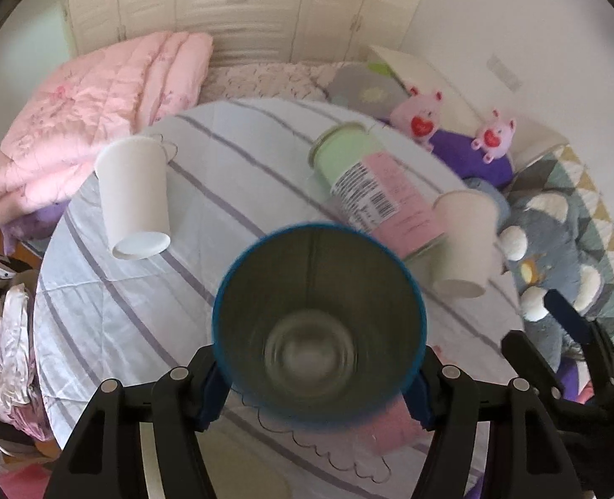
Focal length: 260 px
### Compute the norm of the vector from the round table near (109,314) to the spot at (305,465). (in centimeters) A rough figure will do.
20 cm

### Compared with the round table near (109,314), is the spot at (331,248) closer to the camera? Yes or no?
yes

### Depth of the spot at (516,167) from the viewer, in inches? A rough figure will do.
Its depth is about 25 in.

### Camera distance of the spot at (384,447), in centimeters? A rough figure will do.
12 cm, roughly.

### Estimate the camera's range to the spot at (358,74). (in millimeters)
That's 951 mm.

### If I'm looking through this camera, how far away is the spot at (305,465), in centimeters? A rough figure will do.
Looks like 14 cm.

